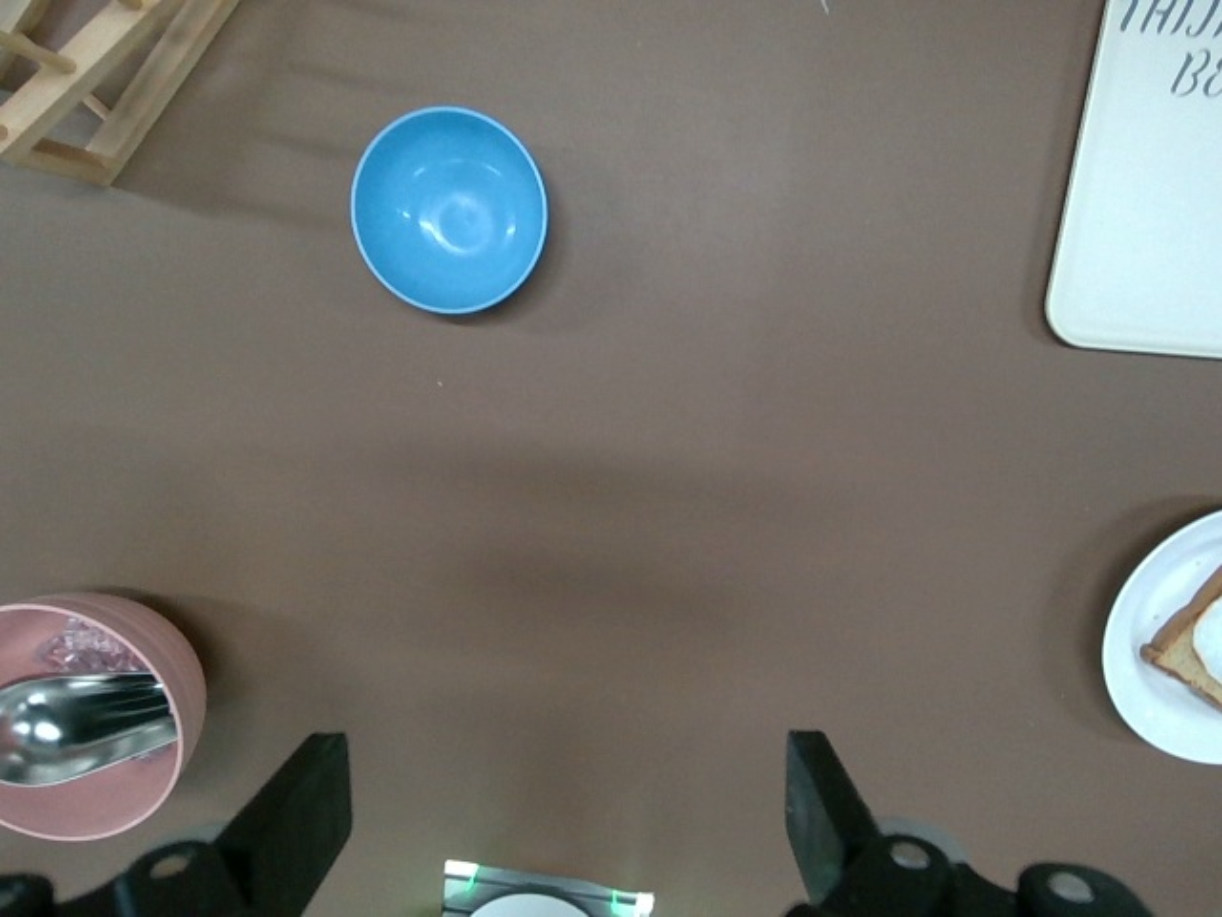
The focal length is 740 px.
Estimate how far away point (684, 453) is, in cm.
58.4
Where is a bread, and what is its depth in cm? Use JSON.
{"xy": [1186, 639], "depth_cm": 58.2}
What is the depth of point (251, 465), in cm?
59.6
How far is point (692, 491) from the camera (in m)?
0.59
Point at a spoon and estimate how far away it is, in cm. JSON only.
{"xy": [69, 726], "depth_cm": 58.1}
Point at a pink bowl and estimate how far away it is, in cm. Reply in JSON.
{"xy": [100, 803], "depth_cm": 59.2}
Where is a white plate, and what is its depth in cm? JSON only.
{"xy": [1156, 705], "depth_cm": 60.3}
